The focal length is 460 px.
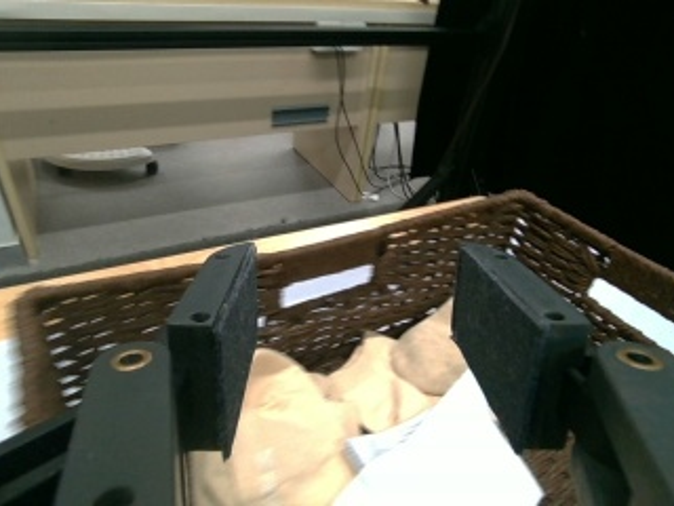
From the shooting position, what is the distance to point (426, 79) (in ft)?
5.088

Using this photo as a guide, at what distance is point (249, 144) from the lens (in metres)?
2.241

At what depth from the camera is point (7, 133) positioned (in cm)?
116.6

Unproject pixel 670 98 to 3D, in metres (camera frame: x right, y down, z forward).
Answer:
(0.788, -0.366, 1.121)

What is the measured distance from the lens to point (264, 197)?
182.5 cm

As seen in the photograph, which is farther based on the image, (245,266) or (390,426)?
(390,426)

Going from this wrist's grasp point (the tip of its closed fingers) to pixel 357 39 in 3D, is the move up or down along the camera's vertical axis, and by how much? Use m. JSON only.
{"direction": "up", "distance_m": 0.557}

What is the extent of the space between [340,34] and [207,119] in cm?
51.0

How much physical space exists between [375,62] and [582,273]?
1385mm

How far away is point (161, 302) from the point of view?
0.269m

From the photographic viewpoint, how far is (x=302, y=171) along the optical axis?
2055 millimetres

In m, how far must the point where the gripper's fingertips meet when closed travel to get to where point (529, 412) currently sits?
0.051

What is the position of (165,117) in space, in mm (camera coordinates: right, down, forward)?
(-518, -410, 1349)

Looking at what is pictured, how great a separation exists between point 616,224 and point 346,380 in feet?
4.017

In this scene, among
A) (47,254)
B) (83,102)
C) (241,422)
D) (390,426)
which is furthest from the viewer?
(47,254)

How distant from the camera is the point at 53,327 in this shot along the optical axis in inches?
9.45

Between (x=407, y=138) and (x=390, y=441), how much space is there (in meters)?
1.735

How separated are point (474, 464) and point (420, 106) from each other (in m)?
1.490

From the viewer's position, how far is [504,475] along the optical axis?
0.289 m

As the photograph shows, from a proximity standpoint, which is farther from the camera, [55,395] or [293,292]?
[293,292]

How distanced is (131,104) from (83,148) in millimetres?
193

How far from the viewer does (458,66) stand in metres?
1.474

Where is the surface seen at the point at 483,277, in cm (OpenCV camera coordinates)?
(2.9, 0.5, 9.2)

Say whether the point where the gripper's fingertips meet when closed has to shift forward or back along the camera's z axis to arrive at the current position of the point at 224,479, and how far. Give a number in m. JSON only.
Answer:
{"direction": "forward", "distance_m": 0.141}

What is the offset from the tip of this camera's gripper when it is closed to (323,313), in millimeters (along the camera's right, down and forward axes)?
(-13, 37, 228)

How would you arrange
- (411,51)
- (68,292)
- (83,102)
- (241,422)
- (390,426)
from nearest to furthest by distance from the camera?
(68,292) → (241,422) → (390,426) → (83,102) → (411,51)

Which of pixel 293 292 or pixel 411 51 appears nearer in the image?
pixel 293 292
